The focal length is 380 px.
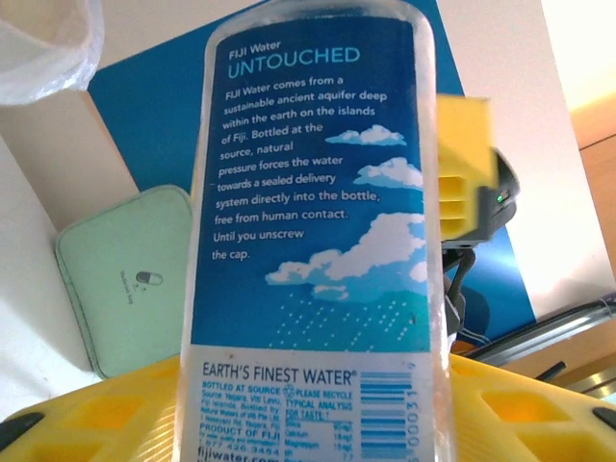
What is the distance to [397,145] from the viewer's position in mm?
64

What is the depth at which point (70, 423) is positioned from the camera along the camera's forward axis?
62 mm

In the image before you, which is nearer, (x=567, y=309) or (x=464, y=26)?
(x=464, y=26)

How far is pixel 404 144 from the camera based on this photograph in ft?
0.21

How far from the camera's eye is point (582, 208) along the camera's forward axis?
75.6 cm

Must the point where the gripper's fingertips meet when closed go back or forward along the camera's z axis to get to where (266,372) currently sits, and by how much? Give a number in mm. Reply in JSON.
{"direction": "back", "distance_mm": 35}

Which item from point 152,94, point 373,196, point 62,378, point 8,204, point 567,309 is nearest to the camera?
point 373,196

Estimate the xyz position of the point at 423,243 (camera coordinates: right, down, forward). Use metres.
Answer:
(0.019, 0.002, 0.063)

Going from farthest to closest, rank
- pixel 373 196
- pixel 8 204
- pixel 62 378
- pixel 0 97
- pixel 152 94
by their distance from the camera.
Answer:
pixel 152 94 → pixel 8 204 → pixel 62 378 → pixel 0 97 → pixel 373 196

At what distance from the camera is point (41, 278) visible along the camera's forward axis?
531mm

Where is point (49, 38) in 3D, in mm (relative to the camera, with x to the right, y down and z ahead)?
(-157, -116, 227)

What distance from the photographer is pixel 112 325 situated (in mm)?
559

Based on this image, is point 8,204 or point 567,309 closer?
point 8,204

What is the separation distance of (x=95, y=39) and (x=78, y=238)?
0.42 m

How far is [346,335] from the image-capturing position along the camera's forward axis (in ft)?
0.19

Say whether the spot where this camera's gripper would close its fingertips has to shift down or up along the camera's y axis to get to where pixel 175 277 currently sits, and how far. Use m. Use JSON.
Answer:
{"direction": "down", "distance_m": 0.035}

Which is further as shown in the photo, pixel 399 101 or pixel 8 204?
pixel 8 204

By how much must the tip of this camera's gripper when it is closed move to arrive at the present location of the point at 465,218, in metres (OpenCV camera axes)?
(0.059, -0.039, 0.053)

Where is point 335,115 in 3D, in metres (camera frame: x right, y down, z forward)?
(0.005, -0.019, 0.064)

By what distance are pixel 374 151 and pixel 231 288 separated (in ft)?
0.11

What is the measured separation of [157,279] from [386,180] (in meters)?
0.56

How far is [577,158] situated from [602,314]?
0.32 m

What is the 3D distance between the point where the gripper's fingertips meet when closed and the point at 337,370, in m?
0.04

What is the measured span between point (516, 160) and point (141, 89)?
27.56 inches

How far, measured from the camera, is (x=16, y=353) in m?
0.44

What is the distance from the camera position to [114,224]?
22.53 inches
